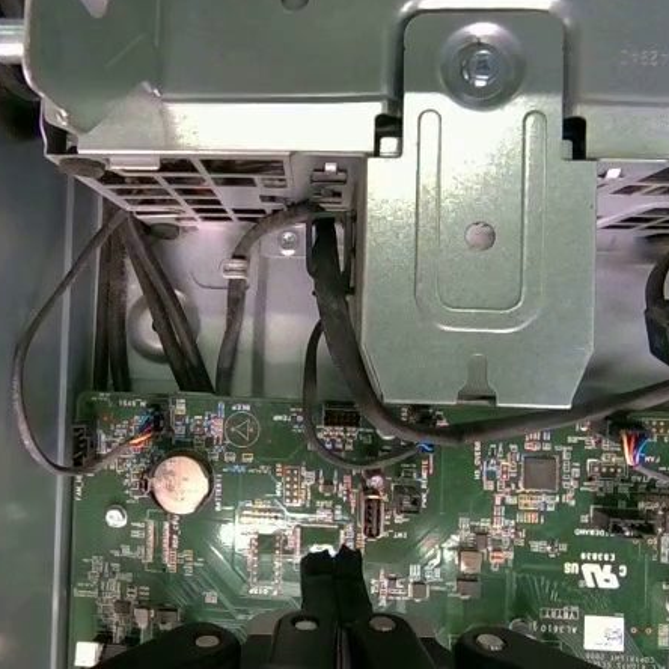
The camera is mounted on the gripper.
Is the metal drive bracket at (476,247)'s width under 100 mm? Return a boolean.
true
How big is the metal drive bracket at (476,247) along its longest side? Give it in mm.
82
